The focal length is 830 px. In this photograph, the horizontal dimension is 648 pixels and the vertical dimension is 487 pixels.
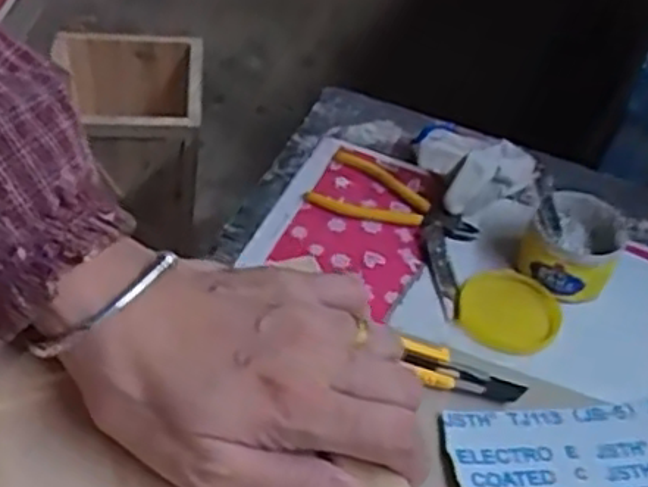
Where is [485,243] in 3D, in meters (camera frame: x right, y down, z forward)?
(0.144, 0.000, 0.740)

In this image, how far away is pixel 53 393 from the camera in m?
0.302

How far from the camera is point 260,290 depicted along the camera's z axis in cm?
30.0

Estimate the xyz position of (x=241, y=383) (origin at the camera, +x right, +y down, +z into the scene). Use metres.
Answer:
(-0.027, 0.045, 0.268)

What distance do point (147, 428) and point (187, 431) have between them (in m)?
0.014

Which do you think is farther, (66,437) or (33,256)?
(66,437)

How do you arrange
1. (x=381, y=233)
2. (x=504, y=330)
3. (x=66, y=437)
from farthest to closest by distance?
(x=381, y=233)
(x=504, y=330)
(x=66, y=437)

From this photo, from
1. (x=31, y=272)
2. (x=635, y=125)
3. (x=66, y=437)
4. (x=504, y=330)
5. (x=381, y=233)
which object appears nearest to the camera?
(x=31, y=272)

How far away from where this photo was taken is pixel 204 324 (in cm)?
27.6

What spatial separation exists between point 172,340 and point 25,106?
8.8 centimetres

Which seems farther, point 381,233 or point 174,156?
point 174,156

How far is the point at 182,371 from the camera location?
0.266 meters

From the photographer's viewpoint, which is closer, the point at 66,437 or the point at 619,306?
the point at 66,437

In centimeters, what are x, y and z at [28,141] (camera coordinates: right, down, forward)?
(-9.3, -3.2, 25.7)

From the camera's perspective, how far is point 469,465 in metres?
0.568

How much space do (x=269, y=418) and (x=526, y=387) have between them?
1.317ft

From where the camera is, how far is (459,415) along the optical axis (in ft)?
1.952

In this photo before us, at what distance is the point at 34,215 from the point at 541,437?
17.62 inches

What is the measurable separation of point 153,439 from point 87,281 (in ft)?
0.181

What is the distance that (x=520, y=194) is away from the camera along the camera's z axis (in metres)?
0.783

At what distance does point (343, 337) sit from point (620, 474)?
0.368 metres

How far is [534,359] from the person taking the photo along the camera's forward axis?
645 mm

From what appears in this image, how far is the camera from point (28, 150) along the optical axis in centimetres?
25.6
